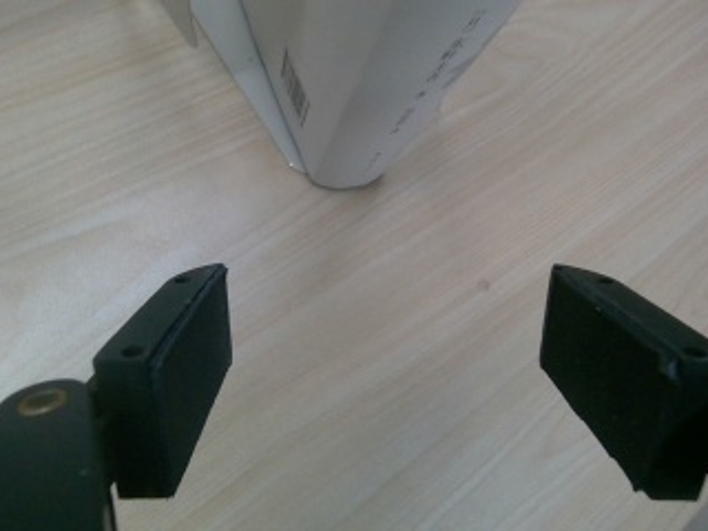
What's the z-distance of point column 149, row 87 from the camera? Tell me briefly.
Maybe 0.208 meters.
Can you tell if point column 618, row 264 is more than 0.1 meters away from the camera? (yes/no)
yes
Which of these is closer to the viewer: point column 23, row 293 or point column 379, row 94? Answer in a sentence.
Pretty sure it's point column 379, row 94.
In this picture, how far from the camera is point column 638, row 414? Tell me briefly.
Roughly 0.074 meters.
